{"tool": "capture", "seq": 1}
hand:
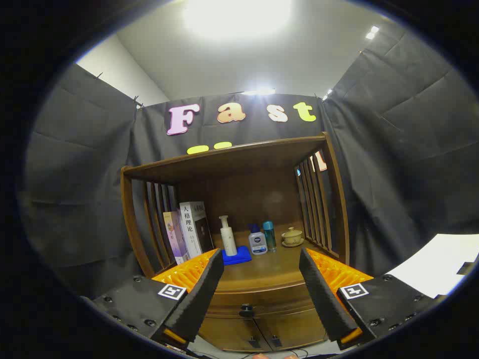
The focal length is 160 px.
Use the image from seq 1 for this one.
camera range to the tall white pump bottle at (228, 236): 55.9 centimeters
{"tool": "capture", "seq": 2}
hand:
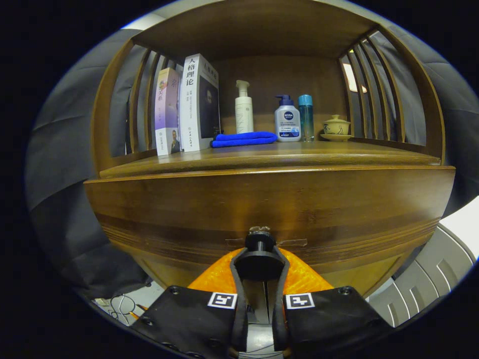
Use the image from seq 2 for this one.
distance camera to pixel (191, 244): 18.0 centimeters
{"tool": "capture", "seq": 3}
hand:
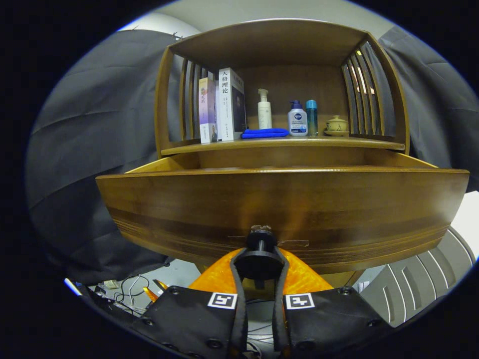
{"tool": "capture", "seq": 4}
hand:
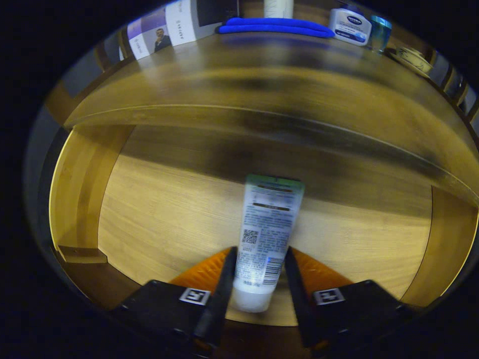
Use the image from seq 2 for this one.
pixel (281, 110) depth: 34.5 centimeters
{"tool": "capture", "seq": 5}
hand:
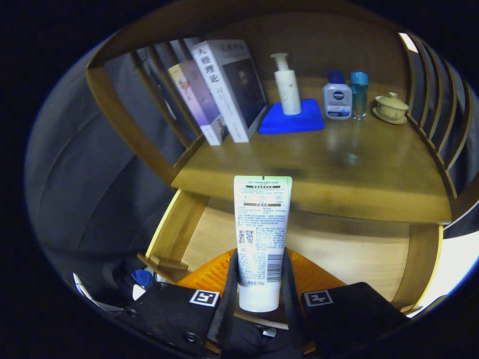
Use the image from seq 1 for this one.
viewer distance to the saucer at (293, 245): 54.2 centimeters
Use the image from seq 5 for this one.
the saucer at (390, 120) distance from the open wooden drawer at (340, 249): 34.1 centimeters
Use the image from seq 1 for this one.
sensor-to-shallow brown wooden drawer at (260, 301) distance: 28.4 centimeters
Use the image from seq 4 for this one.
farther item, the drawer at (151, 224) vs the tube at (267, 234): the drawer
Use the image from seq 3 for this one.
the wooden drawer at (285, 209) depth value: 14.2 centimeters
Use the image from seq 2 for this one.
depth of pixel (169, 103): 29.8 centimeters
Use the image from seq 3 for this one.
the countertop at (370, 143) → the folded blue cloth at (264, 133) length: 29.7 centimeters
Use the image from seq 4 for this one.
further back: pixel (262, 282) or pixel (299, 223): pixel (299, 223)
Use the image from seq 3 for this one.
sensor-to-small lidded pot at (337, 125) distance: 43.5 centimeters
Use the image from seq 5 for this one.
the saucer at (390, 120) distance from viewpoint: 22.0 centimeters
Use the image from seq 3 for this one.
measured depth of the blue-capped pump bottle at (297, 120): 46.1 centimeters
